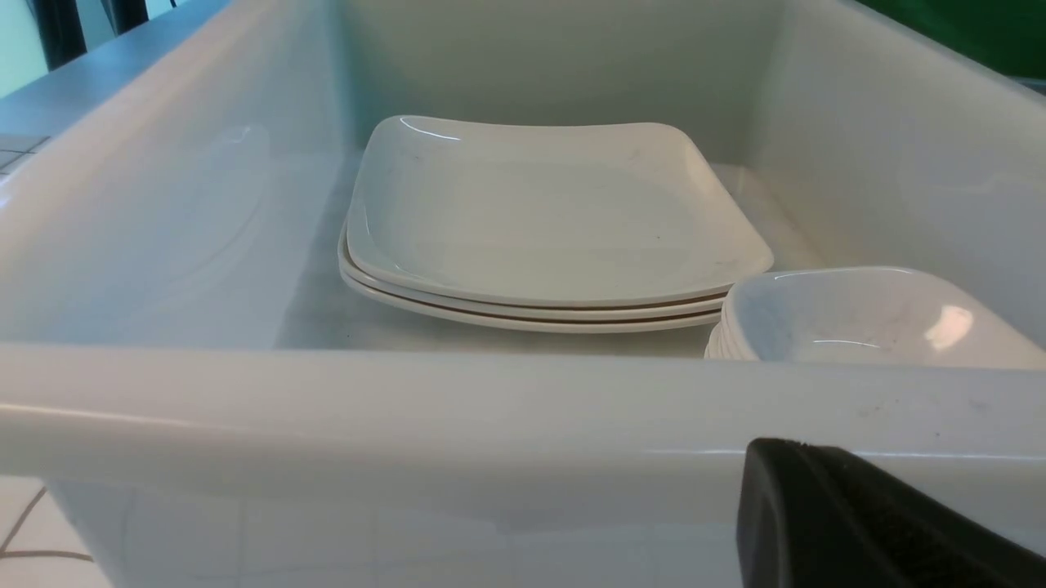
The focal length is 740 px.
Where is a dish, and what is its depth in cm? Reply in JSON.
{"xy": [560, 217], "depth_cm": 48.3}
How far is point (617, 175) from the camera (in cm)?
54.0
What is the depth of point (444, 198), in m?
0.484
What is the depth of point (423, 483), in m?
0.135
